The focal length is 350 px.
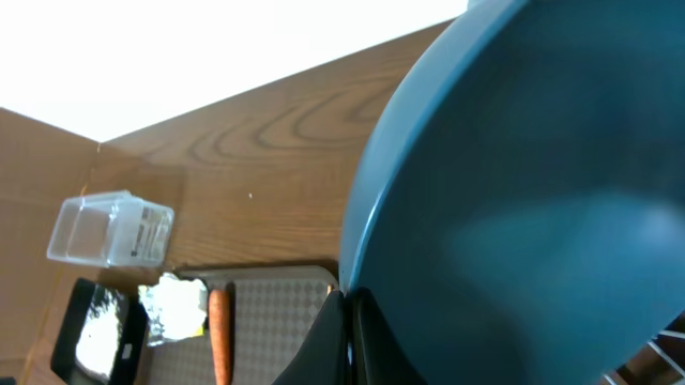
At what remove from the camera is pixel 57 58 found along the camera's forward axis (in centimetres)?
62.9

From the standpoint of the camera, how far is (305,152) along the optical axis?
20.37 inches

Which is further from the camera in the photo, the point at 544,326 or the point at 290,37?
the point at 290,37

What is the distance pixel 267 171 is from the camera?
557 mm

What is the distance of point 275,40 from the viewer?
0.512 metres

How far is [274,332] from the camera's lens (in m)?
0.452

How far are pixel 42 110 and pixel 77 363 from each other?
61.8 centimetres

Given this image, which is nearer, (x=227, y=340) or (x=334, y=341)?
(x=334, y=341)

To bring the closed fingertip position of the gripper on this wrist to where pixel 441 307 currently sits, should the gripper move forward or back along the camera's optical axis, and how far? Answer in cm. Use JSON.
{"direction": "forward", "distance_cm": 4.5}

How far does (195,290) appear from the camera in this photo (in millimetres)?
539

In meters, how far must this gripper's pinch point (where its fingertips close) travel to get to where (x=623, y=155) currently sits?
0.129

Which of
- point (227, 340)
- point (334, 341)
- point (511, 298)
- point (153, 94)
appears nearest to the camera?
point (334, 341)

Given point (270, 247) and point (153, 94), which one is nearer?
point (270, 247)

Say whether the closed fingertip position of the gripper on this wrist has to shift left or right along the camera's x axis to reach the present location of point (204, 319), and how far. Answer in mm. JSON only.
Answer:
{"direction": "left", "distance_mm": 201}

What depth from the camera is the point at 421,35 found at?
0.451m

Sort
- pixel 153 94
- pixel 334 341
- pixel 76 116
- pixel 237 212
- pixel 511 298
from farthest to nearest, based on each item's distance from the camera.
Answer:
pixel 76 116, pixel 153 94, pixel 237 212, pixel 511 298, pixel 334 341

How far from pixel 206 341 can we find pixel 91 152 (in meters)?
0.818

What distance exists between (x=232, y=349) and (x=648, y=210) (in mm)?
490

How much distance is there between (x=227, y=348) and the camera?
0.478m

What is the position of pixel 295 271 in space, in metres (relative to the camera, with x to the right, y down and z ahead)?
(-0.057, 0.106, 0.459)

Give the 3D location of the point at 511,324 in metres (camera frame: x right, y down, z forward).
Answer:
(0.076, 0.059, 0.152)

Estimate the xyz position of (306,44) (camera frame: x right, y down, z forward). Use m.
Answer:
(-0.048, -0.217, 0.512)

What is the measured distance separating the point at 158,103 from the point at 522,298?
2.625ft

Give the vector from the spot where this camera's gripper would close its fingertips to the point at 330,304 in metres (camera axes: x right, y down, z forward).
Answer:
(-0.002, -0.008, -0.013)

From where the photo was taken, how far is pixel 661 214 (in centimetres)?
14.1

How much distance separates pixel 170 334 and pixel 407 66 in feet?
1.754

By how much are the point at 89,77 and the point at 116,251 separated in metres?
0.360
